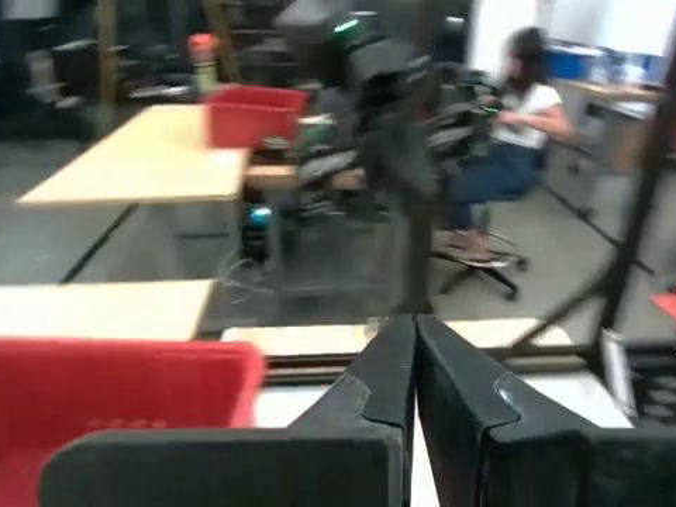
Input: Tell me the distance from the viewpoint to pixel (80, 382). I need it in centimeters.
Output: 68.2 cm
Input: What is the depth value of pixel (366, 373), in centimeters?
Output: 7.4 cm
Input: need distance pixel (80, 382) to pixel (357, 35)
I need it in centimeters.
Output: 60.8 cm
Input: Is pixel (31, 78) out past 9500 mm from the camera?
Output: no
